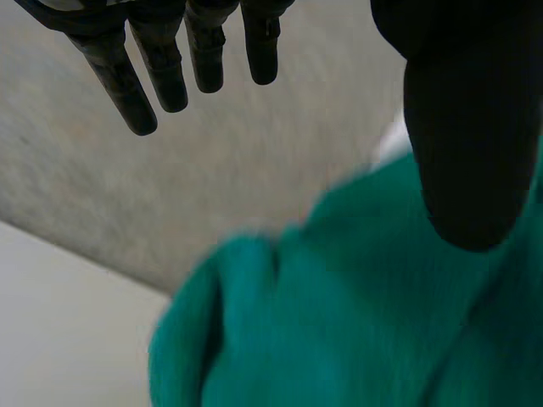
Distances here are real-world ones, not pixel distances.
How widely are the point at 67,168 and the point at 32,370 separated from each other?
11.04 inches

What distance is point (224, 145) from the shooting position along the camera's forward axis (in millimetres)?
514

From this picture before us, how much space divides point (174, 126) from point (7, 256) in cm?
28.1

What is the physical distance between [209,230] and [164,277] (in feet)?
0.360

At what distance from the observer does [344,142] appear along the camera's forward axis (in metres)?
0.543

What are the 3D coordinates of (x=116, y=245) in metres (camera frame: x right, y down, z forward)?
(-0.246, 0.062, 0.524)

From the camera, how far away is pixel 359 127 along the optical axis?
0.541m

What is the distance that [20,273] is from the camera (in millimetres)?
418

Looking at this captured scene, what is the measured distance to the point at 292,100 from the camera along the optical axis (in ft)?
1.690

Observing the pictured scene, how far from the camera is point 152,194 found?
515 millimetres

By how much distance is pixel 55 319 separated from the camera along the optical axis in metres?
0.385

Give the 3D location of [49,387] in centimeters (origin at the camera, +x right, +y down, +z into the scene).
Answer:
(-21.7, 17.6, 32.1)

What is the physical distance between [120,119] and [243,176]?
199 millimetres

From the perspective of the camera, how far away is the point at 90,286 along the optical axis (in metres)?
0.461

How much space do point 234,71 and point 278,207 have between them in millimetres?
220

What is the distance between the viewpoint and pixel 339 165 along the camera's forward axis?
55.0 cm

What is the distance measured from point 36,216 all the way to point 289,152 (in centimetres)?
39.7

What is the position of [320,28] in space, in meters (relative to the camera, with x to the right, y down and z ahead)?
(0.072, -0.268, 0.498)
